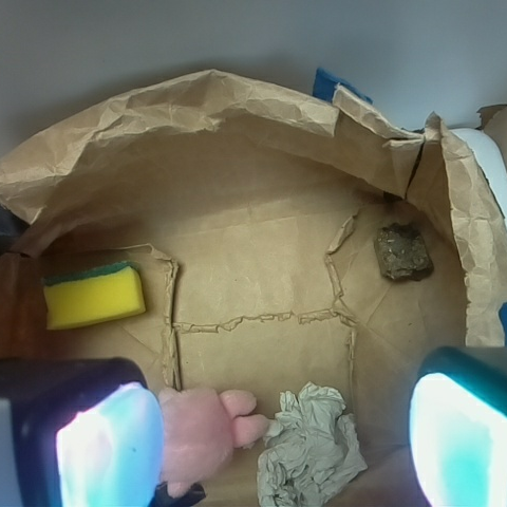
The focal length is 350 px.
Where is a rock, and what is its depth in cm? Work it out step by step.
Position in the image: (402, 251)
Opposite edges: (378, 260), (425, 245)
Span in the image = √((425 − 378)² + (260 − 245)²) = 49 px
Actual span ≈ 2.7 cm
Distance from the camera = focal length × actual span ÷ span in the image = 350 × 2.7 ÷ 49 = 19.3 cm
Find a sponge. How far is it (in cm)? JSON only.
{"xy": [92, 296], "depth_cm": 19.3}
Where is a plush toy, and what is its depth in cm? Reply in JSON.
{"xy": [205, 429], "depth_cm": 16.5}
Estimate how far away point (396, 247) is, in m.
0.202
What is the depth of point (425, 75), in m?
0.176
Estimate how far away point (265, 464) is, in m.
0.175
